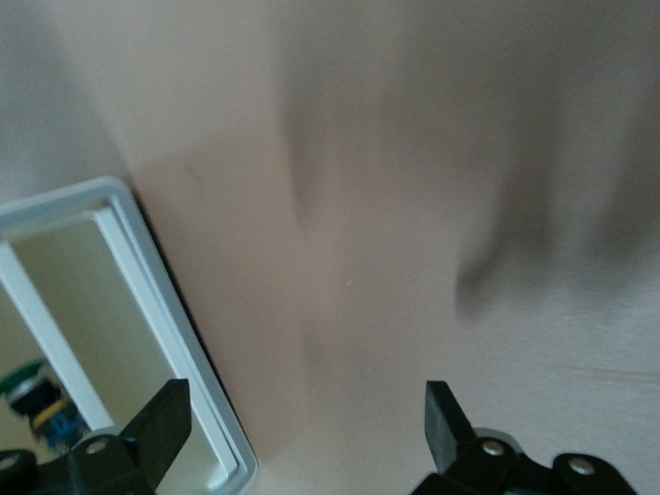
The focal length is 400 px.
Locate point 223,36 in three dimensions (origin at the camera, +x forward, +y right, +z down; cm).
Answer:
(19.0, -5.3, -10.3)

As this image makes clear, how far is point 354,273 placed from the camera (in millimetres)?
201

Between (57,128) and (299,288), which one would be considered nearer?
(299,288)

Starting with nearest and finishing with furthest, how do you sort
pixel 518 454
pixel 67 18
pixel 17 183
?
1. pixel 518 454
2. pixel 67 18
3. pixel 17 183

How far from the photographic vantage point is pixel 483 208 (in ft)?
0.488

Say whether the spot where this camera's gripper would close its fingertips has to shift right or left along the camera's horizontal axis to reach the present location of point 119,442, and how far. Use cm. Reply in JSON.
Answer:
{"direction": "left", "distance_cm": 4.9}

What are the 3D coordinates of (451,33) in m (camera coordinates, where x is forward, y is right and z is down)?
(0.132, 0.039, -0.072)

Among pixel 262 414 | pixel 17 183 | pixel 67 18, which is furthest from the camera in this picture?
pixel 17 183

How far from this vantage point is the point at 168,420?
0.432ft

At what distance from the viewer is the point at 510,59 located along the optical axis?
0.125 metres

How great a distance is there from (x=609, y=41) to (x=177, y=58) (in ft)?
0.647

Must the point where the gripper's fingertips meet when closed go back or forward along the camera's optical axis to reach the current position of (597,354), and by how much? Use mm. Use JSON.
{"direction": "back", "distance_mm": 20}

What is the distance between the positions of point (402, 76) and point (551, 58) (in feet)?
0.161

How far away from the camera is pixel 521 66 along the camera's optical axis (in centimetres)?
12.4

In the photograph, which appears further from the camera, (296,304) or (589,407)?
(296,304)

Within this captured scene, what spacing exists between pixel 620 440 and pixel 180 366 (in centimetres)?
29.0

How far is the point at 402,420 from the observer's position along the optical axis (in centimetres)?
22.2

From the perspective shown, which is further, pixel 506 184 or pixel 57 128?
pixel 57 128

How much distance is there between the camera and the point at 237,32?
7.23 inches

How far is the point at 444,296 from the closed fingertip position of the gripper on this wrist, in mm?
74

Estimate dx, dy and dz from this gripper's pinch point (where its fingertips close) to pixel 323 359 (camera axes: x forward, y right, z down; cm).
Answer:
(8.0, 0.4, 0.3)

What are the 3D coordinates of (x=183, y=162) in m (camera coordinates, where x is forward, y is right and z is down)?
(0.250, -0.094, -0.056)

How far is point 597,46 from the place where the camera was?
0.111m

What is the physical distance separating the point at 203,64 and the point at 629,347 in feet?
0.734

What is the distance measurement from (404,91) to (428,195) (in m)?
0.041

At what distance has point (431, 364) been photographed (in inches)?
7.63

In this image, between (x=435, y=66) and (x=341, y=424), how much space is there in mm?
217
